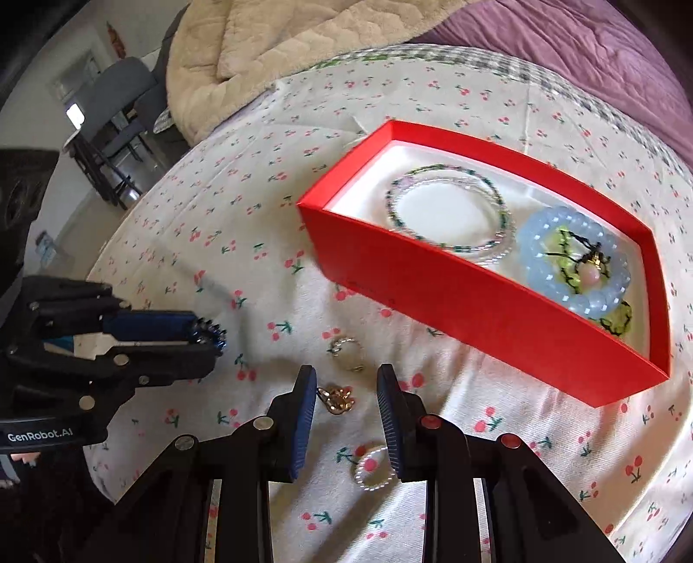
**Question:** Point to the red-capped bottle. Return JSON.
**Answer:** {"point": null}

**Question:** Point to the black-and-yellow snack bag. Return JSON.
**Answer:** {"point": null}

